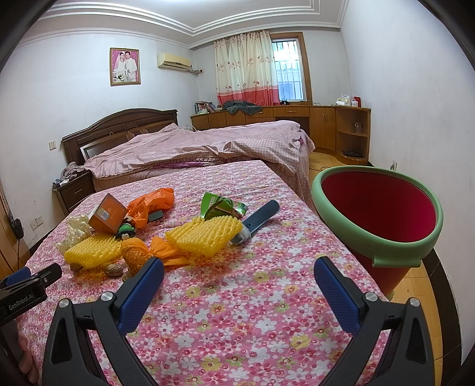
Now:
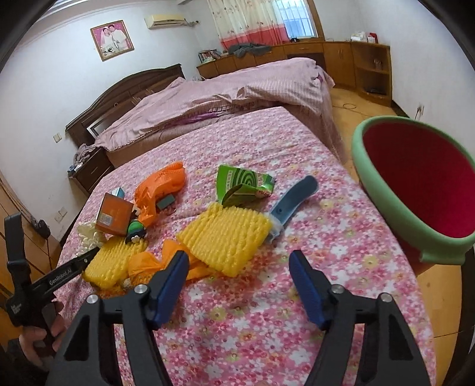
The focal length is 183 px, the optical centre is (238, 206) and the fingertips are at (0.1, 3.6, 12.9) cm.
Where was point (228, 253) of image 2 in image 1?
[209, 237]
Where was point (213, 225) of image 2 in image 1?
[196, 227]
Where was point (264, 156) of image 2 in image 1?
[241, 192]
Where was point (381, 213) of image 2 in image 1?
[331, 228]
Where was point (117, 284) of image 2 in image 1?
[100, 269]
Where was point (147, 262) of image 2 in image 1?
[139, 243]
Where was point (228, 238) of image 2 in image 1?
[209, 229]
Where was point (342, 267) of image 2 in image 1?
[297, 260]
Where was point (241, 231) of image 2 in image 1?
[219, 225]
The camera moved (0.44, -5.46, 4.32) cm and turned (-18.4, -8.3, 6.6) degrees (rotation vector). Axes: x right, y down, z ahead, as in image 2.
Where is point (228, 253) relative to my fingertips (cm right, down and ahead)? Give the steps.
Same point in image 1: (209, 237)
Lens distortion: small
Corrected for the turn = (209, 237) rotated by (18.4, 8.3, -6.6) degrees = (236, 179)
Disparity in y = 179 − 253 = -74 px
Pixels from centre = 179 − 206 = -27 px
Depth = (focal length × move down − pixels from centre × move ahead) ÷ disparity = (183 × (-5.46) − (-27) × 4.32) ÷ (-74) = (-999.18 − (-116.64)) ÷ (-74) = -882.54 ÷ (-74) = 11.9 cm
Right of the camera = (x − centre x) × depth ÷ focal length = (228 − 238) × 11.9 ÷ 183 = -0.7 cm
Down from the camera = (y − centre y) × depth ÷ focal length = (253 − 206) × 11.9 ÷ 183 = 3.1 cm
From the fingertips = (right, down, depth) − fingertips = (-0.7, 3.1, 11.9) − (0.1, 3.6, 12.9) = (-0.8, -0.5, -1.0) cm
Between the fingers? yes
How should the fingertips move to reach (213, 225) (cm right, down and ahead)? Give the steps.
Same point in image 1: (196, 227)
Lens distortion: small
Corrected for the turn = (196, 227) rotated by (18.4, 8.3, -6.6) degrees = (222, 171)
Disparity in y = 171 − 225 = -54 px
Pixels from centre = 171 − 206 = -35 px
Depth = (focal length × move down − pixels from centre × move ahead) ÷ disparity = (183 × (-5.46) − (-35) × 4.32) ÷ (-54) = (-999.18 − (-151.2)) ÷ (-54) = -847.98 ÷ (-54) = 15.7 cm
Right of the camera = (x − centre x) × depth ÷ focal length = (213 − 238) × 15.7 ÷ 183 = -2.1 cm
Down from the camera = (y − centre y) × depth ÷ focal length = (225 − 206) × 15.7 ÷ 183 = 1.6 cm
From the fingertips = (right, down, depth) − fingertips = (-2.1, 1.6, 15.7) − (0.1, 3.6, 12.9) = (-2.2, -2.0, 2.8) cm
Between the fingers? no
